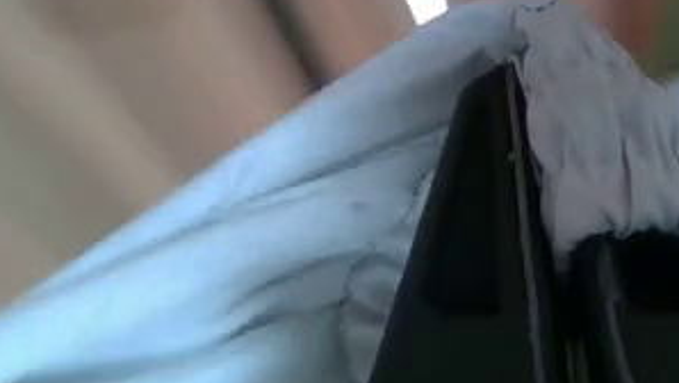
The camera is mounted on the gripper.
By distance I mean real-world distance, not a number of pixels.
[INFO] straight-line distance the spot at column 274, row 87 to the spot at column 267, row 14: 10 centimeters
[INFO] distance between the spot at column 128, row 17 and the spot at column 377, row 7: 25 centimeters
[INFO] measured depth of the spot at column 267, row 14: 79 centimeters
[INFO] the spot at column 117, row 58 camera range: 82 centimeters
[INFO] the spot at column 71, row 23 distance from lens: 78 centimeters
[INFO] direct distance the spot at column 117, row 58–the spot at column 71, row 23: 6 centimeters
